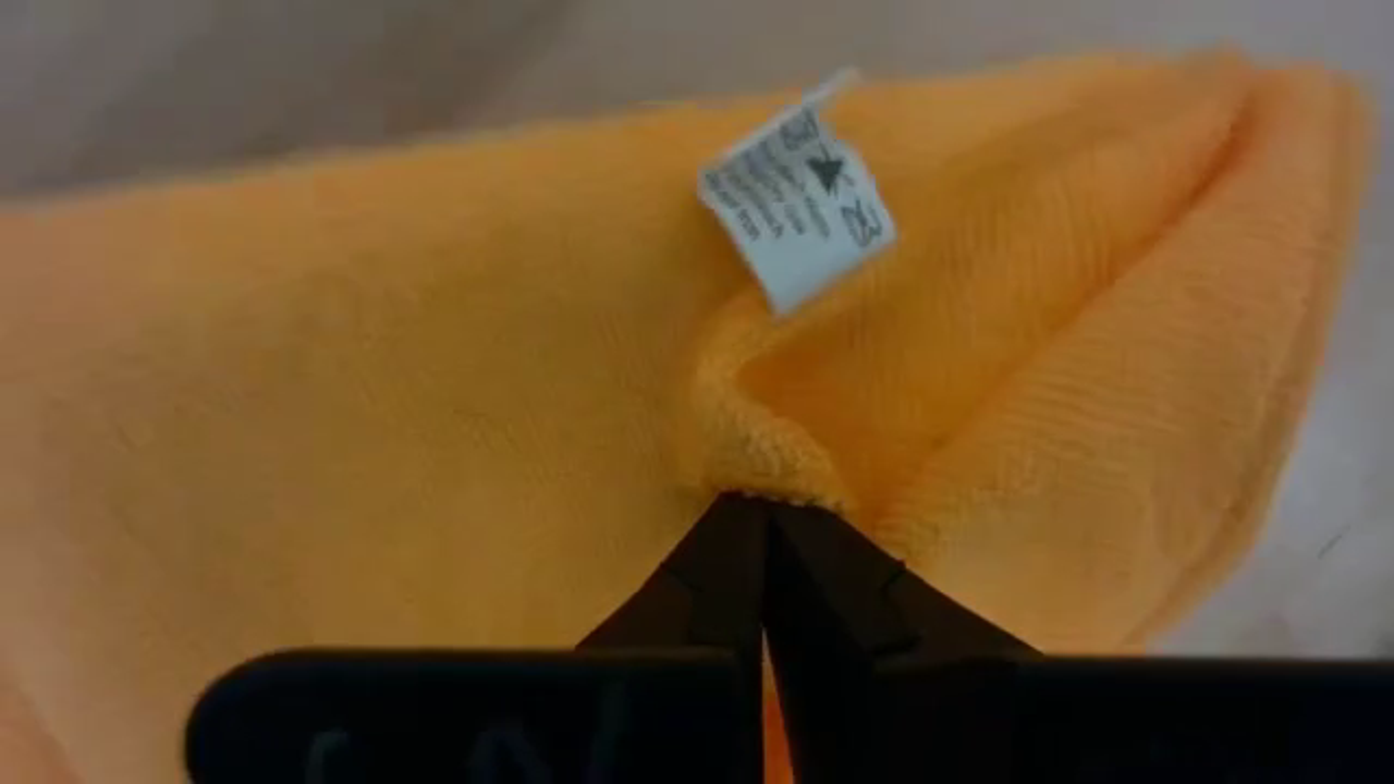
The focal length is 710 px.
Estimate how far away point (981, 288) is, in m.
0.105
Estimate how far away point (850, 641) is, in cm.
6.3
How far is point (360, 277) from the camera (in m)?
0.089
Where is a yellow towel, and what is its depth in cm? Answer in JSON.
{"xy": [399, 377], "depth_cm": 9.5}
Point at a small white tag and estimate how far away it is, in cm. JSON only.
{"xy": [787, 188], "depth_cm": 9.0}
